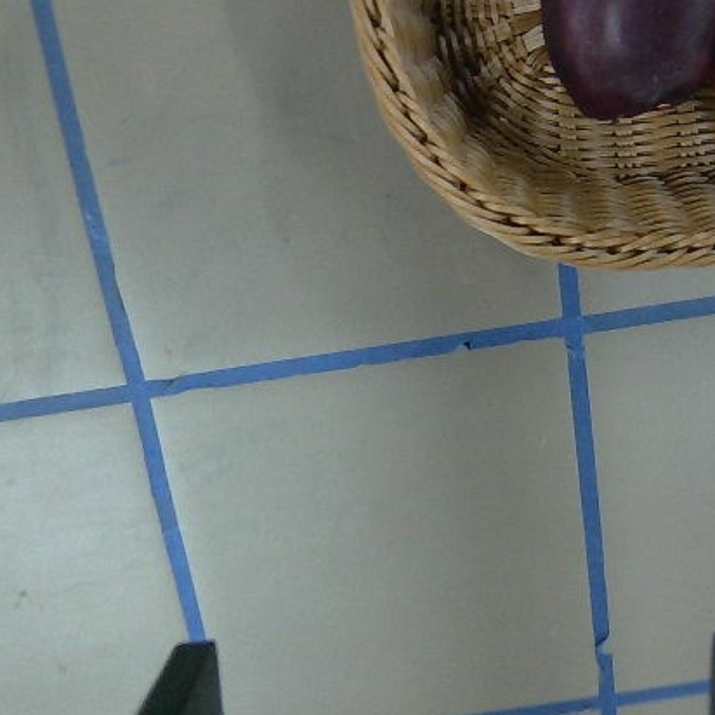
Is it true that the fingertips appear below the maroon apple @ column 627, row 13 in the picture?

Yes.

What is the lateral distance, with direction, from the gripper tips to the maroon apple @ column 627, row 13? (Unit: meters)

About 0.077 m to the right, I think.

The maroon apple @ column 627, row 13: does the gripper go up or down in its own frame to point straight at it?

It's up in the gripper's frame.

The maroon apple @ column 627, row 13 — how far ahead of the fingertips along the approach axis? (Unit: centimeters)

17.9 cm or so.

